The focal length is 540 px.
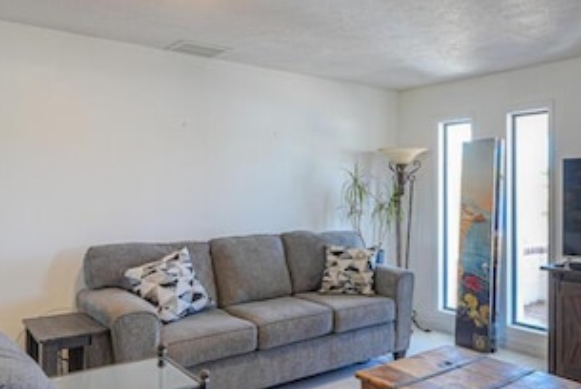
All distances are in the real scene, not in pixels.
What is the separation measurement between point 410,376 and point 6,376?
6.63 ft

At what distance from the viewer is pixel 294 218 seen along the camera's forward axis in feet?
16.2

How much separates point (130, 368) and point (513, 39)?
2988 millimetres

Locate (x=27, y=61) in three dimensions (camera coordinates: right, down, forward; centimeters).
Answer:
(-161, -85, 391)

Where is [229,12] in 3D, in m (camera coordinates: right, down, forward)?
(-0.32, -1.07, 3.32)

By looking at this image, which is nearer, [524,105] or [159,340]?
[159,340]

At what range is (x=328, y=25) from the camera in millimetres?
3410

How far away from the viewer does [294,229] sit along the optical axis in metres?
4.96

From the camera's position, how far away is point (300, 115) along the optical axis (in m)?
4.95

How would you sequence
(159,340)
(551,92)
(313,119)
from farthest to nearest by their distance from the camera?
(313,119)
(551,92)
(159,340)

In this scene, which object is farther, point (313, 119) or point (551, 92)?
point (313, 119)

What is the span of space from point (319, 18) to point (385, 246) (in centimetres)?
283

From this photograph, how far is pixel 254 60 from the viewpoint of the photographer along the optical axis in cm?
450

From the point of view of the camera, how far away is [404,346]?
163 inches

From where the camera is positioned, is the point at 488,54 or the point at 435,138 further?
the point at 435,138

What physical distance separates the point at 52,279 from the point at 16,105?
113cm

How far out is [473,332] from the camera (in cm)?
433

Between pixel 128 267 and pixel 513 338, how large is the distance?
3028mm

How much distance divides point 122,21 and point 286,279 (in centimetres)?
213

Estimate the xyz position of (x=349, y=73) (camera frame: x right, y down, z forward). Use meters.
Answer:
(0.55, -1.08, 4.77)

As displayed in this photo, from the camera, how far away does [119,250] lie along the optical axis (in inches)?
157

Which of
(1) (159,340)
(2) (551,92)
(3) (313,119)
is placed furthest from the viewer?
(3) (313,119)

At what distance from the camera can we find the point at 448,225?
5.10m
